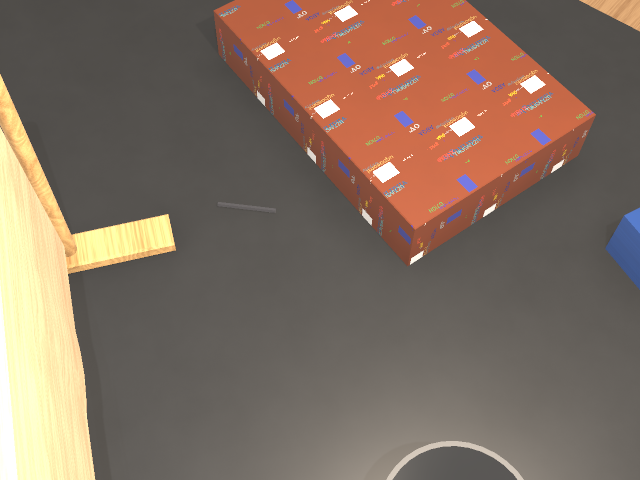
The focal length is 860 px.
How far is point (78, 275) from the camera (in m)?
0.670
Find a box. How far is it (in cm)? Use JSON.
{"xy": [406, 106], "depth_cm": 69.1}
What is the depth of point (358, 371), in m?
0.631
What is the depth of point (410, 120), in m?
0.684
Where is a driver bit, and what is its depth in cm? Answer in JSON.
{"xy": [246, 207], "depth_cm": 70.1}
